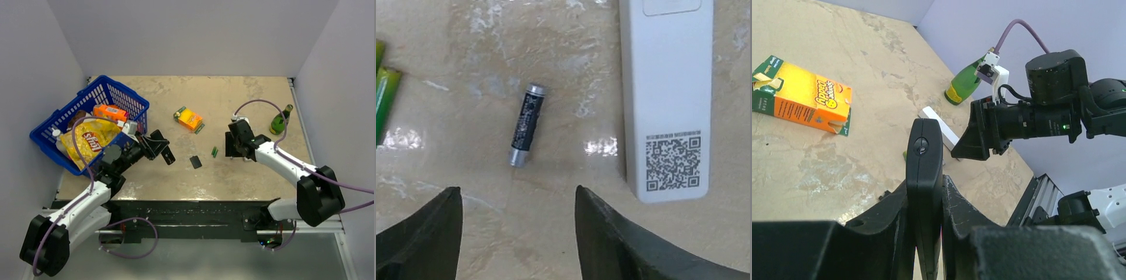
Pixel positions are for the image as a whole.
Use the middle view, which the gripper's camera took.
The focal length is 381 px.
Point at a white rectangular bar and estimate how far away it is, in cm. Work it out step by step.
Position in the image: (667, 57)
Opposite edges: (622, 57), (711, 57)
Size in pixels = 711 - 622 = 89 px
Physical size ≈ 3.8 cm
Depth = focal length * physical size / size in pixels = 381 * 3.8 / 89 = 16.3 cm
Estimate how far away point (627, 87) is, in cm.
17.6
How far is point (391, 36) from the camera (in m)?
0.182
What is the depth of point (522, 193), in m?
0.206
